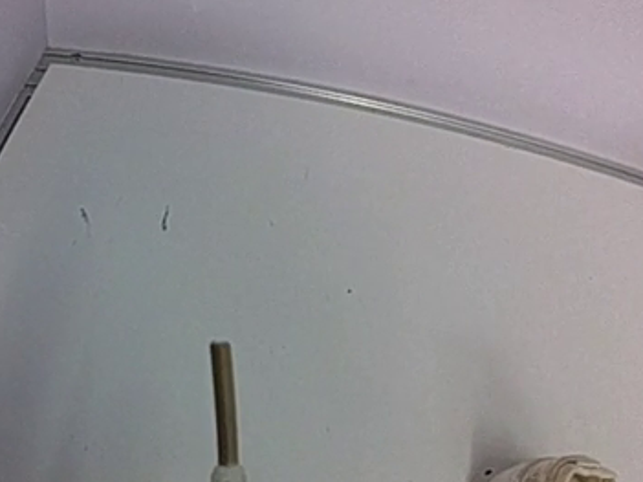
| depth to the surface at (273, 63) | 63.0 centimeters |
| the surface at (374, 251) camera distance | 49.1 centimeters |
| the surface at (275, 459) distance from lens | 36.2 centimeters |
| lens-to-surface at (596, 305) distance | 51.7 centimeters |
